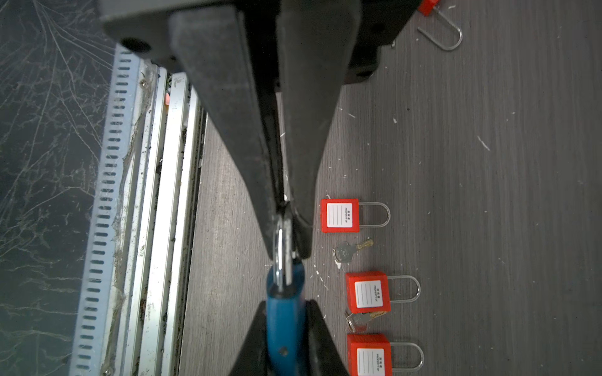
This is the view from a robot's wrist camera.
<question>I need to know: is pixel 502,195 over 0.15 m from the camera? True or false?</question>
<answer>true</answer>
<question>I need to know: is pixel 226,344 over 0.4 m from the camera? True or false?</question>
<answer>false</answer>
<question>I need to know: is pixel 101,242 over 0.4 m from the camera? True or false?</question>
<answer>false</answer>
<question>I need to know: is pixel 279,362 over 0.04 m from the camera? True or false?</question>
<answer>true</answer>
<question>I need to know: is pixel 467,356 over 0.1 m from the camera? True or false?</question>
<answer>true</answer>
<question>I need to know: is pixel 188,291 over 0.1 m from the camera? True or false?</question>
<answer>true</answer>
